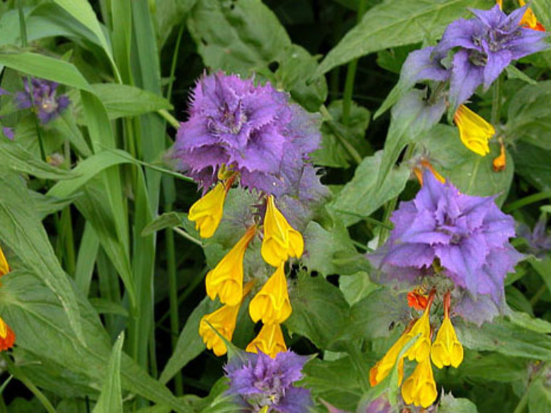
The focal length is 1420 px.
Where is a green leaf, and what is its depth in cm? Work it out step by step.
Location: (406, 129)
Edges: (375, 190), (425, 92)
Span in the image = √((425 - 375)² + (190 - 92)²) = 110 px
Actual span ≈ 2.4 cm
Depth = focal length · actual span / span in the image = 1420 · 2.4 / 110 = 31.0 cm
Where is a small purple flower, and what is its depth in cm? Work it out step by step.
Location: (450, 242)
Edges: (394, 227), (518, 260)
Span in the image = √((518 - 394)² + (260 - 227)²) = 128 px
Actual span ≈ 2.4 cm
Depth = focal length · actual span / span in the image = 1420 · 2.4 / 128 = 26.6 cm
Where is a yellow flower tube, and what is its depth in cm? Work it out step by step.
Location: (229, 272)
Edges: (220, 300), (253, 225)
Span in the image = √((253 - 220)² + (300 - 225)²) = 82 px
Actual span ≈ 1.7 cm
Depth = focal length · actual span / span in the image = 1420 · 1.7 / 82 = 29.4 cm
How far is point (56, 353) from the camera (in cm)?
32.1
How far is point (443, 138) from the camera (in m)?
0.38
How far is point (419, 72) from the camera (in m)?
0.30
